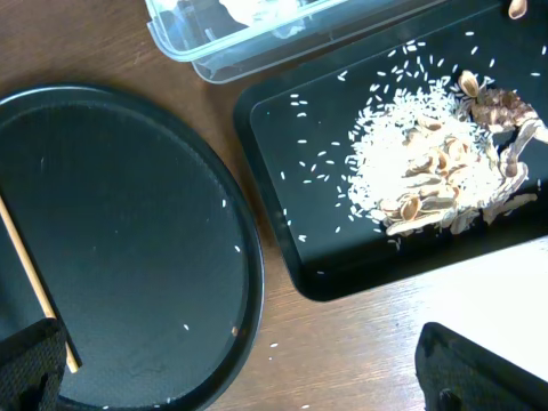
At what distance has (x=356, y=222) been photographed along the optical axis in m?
0.338

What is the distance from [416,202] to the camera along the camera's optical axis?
1.082 ft

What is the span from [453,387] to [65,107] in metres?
0.367

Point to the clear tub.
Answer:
(254, 51)

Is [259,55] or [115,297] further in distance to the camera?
[115,297]

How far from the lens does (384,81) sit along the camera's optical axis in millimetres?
318

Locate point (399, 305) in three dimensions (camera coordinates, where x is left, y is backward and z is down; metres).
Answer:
(-0.113, -0.350, 0.091)

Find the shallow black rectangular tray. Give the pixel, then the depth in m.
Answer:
(333,263), 0.346 m

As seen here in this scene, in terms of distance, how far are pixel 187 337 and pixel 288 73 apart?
265 mm

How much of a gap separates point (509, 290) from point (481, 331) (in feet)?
0.146

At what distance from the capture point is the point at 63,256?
13.99 inches

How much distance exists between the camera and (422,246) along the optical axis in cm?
33.8

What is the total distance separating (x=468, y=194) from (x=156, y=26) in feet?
0.908

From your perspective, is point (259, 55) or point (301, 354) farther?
point (301, 354)

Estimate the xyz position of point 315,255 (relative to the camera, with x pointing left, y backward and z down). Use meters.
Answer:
(-0.037, -0.346, 0.046)

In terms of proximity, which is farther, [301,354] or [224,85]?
[301,354]

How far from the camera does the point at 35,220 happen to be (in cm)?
35.1

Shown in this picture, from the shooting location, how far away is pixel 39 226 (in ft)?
1.155

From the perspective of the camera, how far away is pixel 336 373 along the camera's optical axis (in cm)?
36.5
